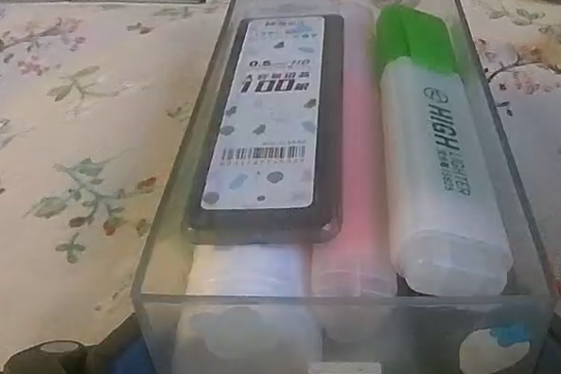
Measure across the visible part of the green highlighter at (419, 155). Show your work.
Real span ≈ 2.0 cm
Edges: (385, 162), (479, 143)
Span in pixels = √((479 - 385)² + (162 - 143)²) = 96 px
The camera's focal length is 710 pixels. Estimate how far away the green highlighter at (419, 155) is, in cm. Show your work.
Depth = focal length × real span / span in pixels = 710 × 2.0 / 96 = 14.8 cm
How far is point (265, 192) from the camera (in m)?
0.133
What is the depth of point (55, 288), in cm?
16.6
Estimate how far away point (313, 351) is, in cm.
11.4
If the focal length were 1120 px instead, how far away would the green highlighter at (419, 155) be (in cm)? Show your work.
Depth = focal length × real span / span in pixels = 1120 × 2.0 / 96 = 23.3 cm
